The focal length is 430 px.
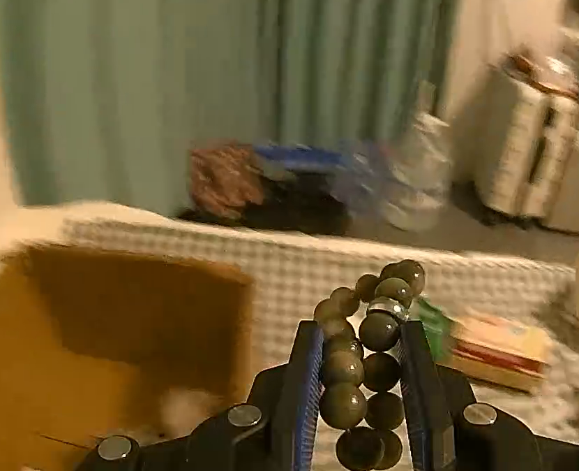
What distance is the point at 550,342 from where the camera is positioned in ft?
1.380

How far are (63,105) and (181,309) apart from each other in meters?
0.589

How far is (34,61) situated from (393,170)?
1.294 meters

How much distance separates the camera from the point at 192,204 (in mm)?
1537

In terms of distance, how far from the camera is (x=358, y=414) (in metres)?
0.107

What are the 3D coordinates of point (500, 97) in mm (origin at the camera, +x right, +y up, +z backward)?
(860, 576, -1562)

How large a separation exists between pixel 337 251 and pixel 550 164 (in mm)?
1384

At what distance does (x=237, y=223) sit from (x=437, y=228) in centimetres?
77.5

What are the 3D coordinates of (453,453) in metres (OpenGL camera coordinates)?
(0.028, -0.040, -0.066)

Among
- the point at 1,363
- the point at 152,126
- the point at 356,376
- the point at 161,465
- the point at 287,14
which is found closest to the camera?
the point at 161,465

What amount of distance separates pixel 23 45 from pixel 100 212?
13.46 inches

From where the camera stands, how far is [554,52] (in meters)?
1.506

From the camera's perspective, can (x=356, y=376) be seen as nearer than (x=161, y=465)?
No

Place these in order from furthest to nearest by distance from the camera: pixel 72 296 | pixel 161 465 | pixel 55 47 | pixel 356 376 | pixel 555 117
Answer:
pixel 555 117
pixel 55 47
pixel 72 296
pixel 356 376
pixel 161 465

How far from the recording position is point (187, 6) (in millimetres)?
1119

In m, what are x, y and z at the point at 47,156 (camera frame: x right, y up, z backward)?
(-0.462, 0.140, -0.709)

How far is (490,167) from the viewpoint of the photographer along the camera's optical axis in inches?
66.25

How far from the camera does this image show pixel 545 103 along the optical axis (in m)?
1.355

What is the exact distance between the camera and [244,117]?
1912mm

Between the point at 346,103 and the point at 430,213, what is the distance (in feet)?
2.383

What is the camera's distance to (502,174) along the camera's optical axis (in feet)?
5.120

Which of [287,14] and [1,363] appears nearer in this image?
[1,363]
